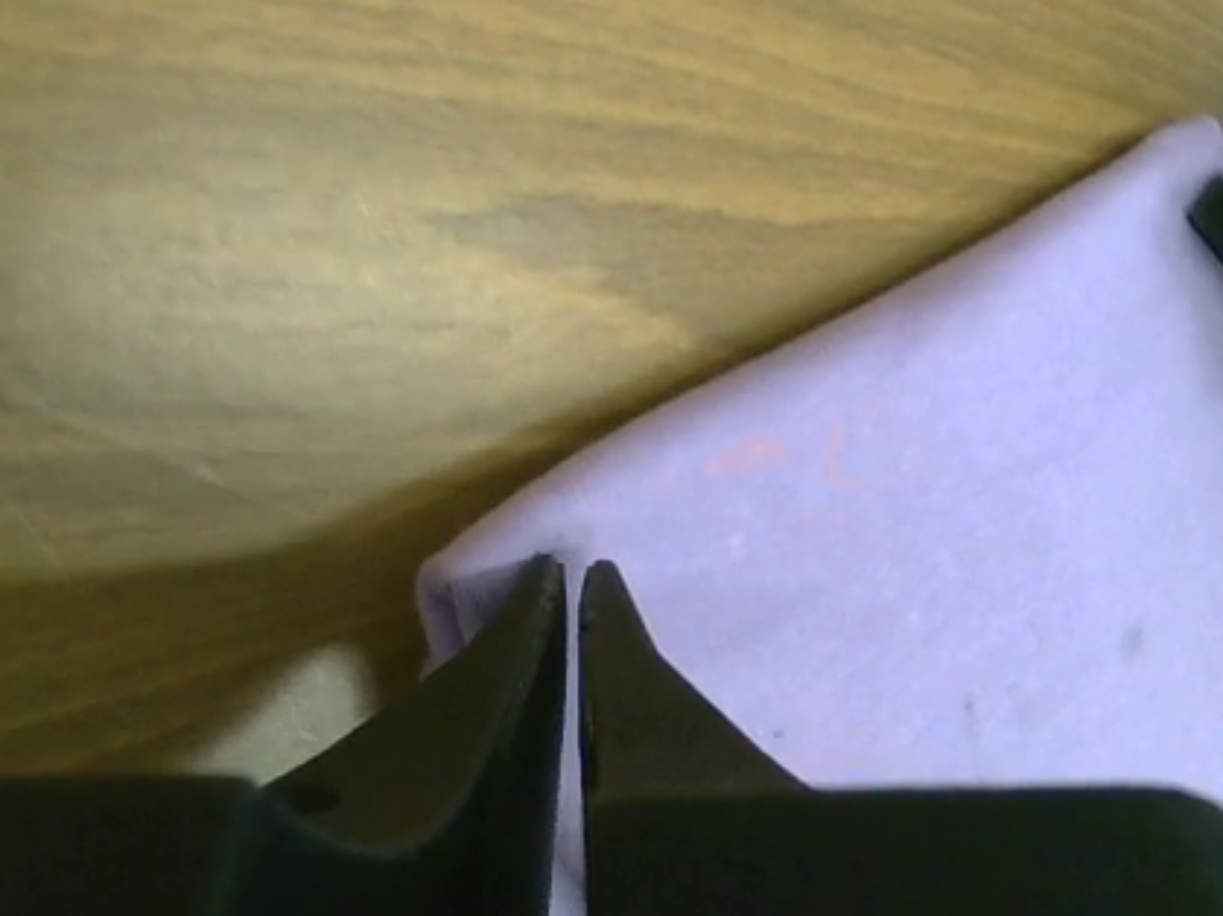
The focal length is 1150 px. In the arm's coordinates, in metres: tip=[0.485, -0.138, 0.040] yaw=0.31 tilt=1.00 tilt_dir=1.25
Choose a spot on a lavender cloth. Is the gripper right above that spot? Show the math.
Lavender cloth: pixel (944, 544)
Going straight down, the gripper lands at: (485, 560)
Gap right in the image ≈ 0.100 m
Gap up in the image ≈ -0.011 m
Image right, in the arm's axes = (cos(yaw), sin(yaw)) = (cos(0.31), sin(0.31)) = (0.952, 0.305)
Image up, in the arm's axes = (-sin(yaw), cos(yaw)) = (-0.305, 0.952)
Move = gap right · image right + gap up · image up = 0.100 · (0.952, 0.305) + (-0.011) · (-0.305, 0.952) = (0.099, 0.020) m
Goal = tip + move = (0.485, -0.138) + (0.099, 0.020) = (0.584, -0.118) m
Distance to move = √(0.099² + 0.020²) = 0.101 m
Lined up (within 0.02 m)? 0.101 ≥ 0.02, so no
